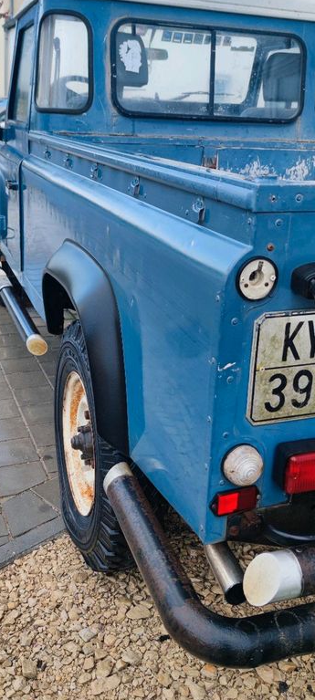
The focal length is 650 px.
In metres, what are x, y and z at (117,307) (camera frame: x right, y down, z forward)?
(-0.13, -0.14, 2.13)

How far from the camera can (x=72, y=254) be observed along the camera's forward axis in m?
2.55

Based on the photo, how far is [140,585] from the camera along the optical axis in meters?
2.66

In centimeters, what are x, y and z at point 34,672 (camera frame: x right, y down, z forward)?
(-42, 110, 227)

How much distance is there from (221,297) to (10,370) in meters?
3.49

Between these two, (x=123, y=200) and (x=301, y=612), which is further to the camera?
(x=123, y=200)

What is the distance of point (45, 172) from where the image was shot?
3.12 metres

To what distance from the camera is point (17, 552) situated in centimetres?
282

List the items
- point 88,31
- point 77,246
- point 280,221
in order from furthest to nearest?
point 88,31, point 77,246, point 280,221

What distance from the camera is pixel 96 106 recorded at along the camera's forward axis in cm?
336

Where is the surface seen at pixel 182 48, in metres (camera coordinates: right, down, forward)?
(0.13, -1.64, 3.49)

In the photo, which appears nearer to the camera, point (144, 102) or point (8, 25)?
point (144, 102)

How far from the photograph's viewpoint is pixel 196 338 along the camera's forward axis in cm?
156

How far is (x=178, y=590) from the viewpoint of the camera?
1.66m

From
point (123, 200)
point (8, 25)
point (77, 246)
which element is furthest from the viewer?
point (8, 25)

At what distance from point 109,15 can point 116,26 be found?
59 mm

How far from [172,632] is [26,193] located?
276 cm

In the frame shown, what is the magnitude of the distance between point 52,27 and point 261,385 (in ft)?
8.61

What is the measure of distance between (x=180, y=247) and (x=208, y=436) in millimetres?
473

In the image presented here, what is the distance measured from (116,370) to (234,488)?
2.12ft

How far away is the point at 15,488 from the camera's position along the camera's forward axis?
3279 millimetres

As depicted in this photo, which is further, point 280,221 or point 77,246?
point 77,246

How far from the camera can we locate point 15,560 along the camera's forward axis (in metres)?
2.79
